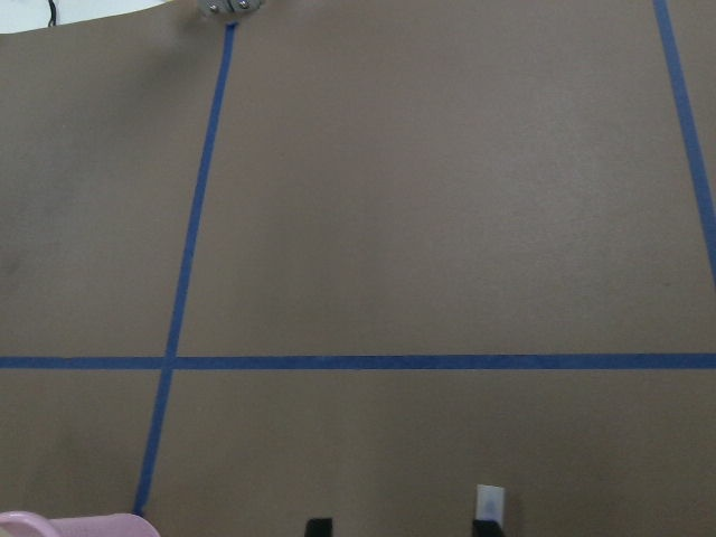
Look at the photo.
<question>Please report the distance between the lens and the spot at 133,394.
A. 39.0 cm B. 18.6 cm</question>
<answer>A</answer>
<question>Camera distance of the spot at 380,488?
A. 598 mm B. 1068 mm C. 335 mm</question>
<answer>C</answer>
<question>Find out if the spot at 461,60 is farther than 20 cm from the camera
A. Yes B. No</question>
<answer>A</answer>
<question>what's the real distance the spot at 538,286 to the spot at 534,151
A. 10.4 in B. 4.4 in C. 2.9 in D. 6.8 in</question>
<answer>B</answer>
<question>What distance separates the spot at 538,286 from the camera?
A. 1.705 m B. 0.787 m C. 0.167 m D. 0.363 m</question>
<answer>D</answer>
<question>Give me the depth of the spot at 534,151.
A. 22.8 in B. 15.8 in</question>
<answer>B</answer>
